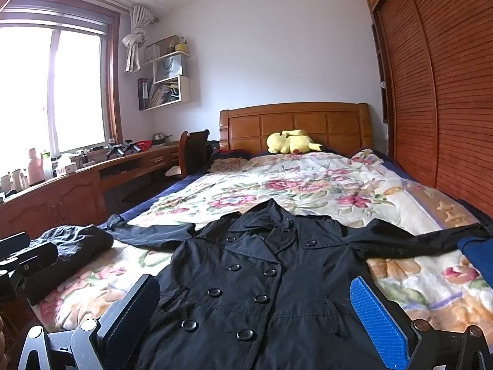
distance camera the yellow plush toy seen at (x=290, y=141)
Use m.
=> 1.769m.
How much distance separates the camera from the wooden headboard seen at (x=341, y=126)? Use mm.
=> 1796mm.
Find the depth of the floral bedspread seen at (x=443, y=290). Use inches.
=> 12.2in.
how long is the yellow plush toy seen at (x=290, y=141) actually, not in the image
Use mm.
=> 367mm.
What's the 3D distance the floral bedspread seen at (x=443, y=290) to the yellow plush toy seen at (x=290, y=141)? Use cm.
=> 163.3cm.
